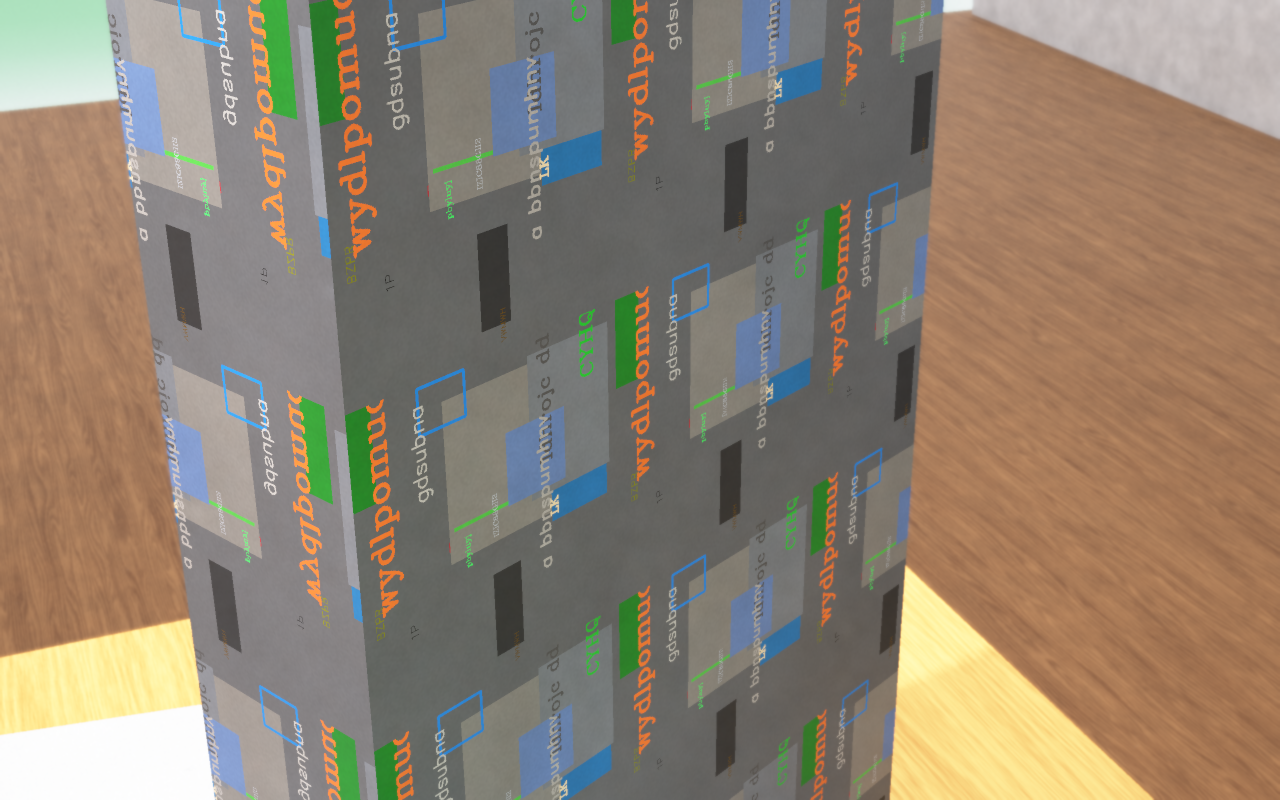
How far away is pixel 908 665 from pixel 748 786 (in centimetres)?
16.5

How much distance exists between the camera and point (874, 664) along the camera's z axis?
0.478m

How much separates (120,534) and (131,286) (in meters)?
1.012

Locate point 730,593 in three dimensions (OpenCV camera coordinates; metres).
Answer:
(0.021, 0.046, 0.412)

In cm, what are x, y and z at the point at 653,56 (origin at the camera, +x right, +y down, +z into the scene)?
(0.3, -6.6, 33.7)

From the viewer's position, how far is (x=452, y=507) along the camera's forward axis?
32.9 cm

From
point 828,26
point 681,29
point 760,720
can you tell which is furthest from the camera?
point 760,720

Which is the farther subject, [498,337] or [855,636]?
[855,636]

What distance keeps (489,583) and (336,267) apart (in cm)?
8.1

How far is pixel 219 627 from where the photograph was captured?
1.171 ft

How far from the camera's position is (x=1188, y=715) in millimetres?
2131

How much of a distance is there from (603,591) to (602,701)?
2.8 centimetres

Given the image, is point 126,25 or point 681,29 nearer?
point 126,25

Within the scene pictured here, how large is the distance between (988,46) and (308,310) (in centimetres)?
505.2

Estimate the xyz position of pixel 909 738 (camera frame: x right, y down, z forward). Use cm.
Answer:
(8.6, 10.8, 55.9)

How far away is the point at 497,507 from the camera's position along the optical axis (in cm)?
33.9

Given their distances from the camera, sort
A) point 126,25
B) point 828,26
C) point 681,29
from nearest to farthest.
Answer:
point 126,25, point 681,29, point 828,26

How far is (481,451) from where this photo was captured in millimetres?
331

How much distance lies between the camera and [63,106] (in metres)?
4.609

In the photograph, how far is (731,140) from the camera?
36.3 cm

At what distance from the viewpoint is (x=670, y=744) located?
1.348 ft

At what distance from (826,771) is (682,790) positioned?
0.067m
